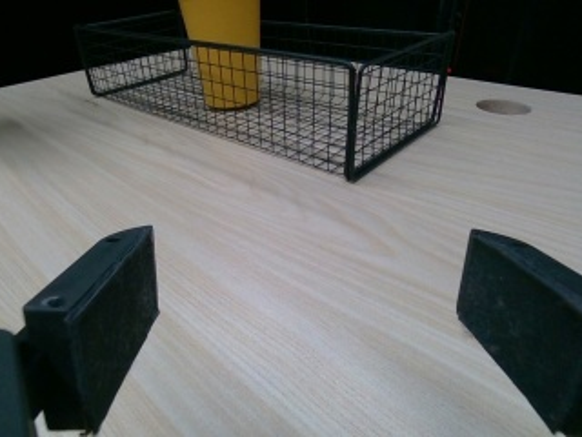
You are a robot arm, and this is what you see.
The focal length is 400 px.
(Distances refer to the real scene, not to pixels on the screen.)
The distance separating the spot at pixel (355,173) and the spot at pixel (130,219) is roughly 6.1in.
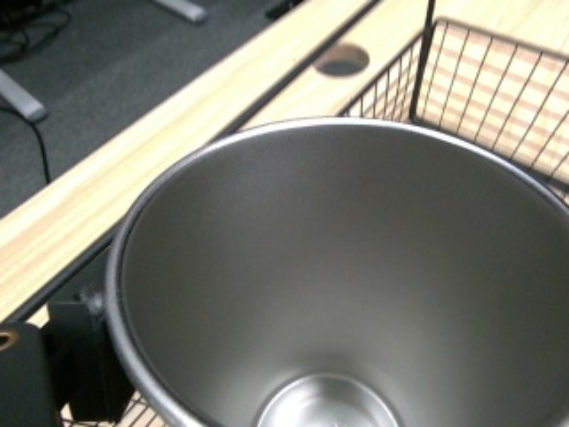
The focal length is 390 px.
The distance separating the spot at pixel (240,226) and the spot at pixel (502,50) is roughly 12.9in.
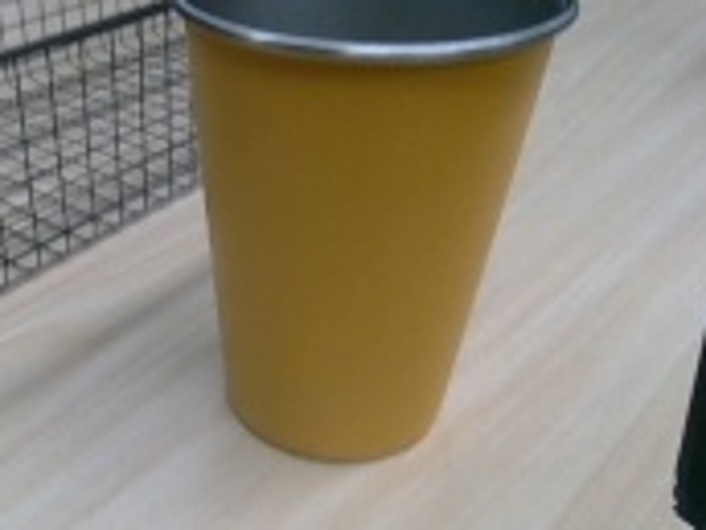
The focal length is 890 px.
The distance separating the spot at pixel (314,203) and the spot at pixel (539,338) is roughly 4.8in.
